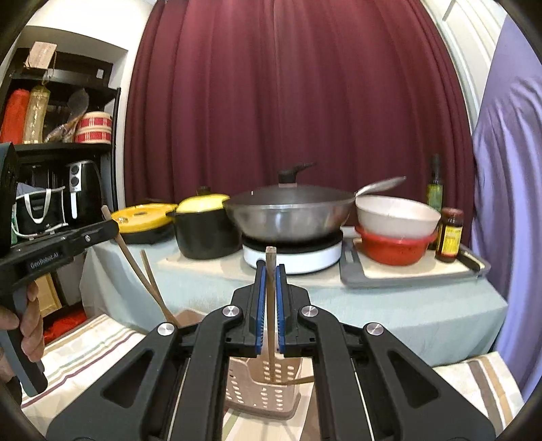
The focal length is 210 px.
1. Taking depth into account, what's the distance between pixel <157, 151> and pixel <367, 106>? I need it in cm. Roughly is fine.
107
2. Guess how far pixel <175, 172> is from the lens. I need it in cm. Roughly is fine.
99
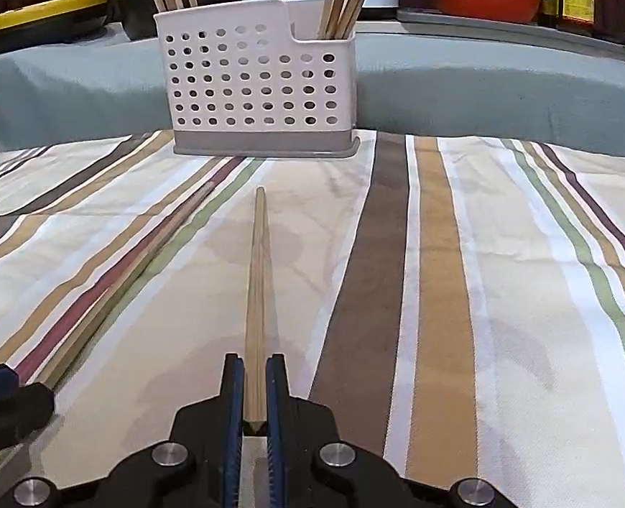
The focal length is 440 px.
3. Taking depth into account, what's the distance between pixel <159, 93> and pixel <223, 51>? I need it in cm. Roughly is fine.
23
4. Guess how far pixel <223, 51> is from the lens. I need it in cm. Roughly is fine.
36
